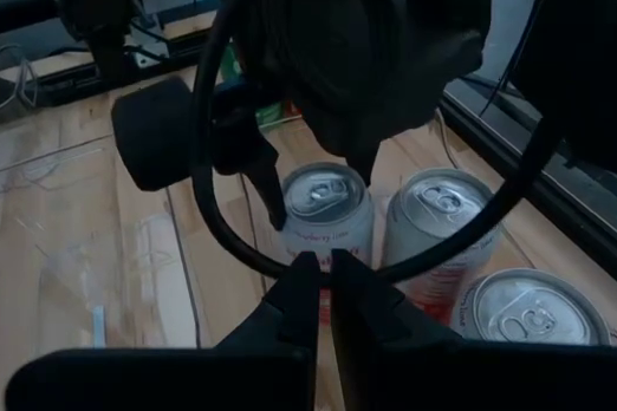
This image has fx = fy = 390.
The answer for where the silver-white can near <326, 196> is vertically in the image relative to the soda can near <521, 306> is up.
The silver-white can near <326, 196> is placed, relative to the soda can near <521, 306>, to the left in this shot.
